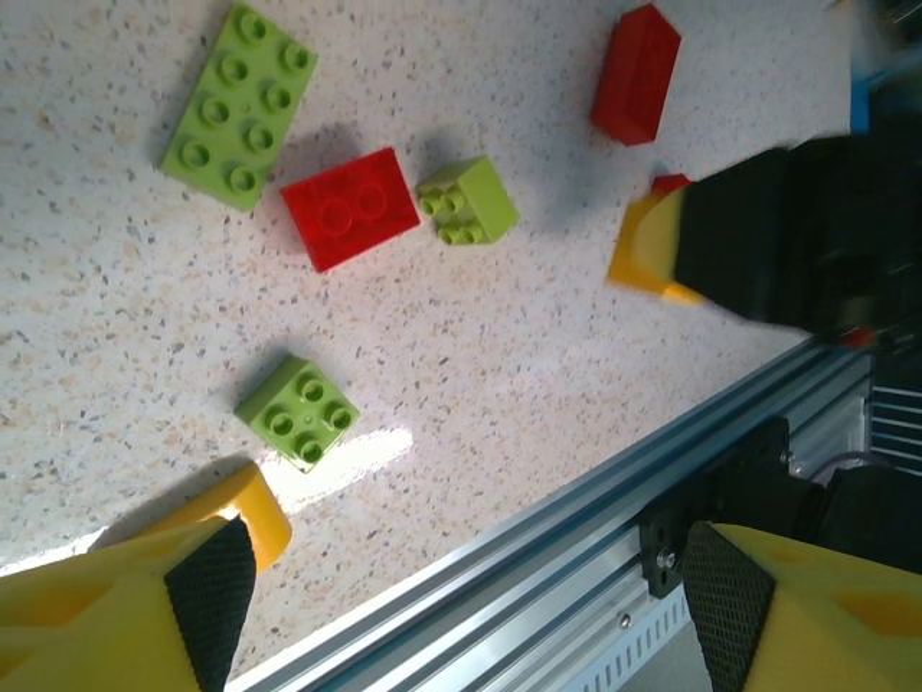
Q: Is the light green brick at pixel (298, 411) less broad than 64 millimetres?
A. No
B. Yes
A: B. Yes
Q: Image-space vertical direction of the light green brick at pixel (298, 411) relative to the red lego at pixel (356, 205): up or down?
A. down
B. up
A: A. down
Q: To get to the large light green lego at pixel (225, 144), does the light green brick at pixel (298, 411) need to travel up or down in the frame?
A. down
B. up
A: B. up
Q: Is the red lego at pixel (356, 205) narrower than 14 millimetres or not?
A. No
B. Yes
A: A. No
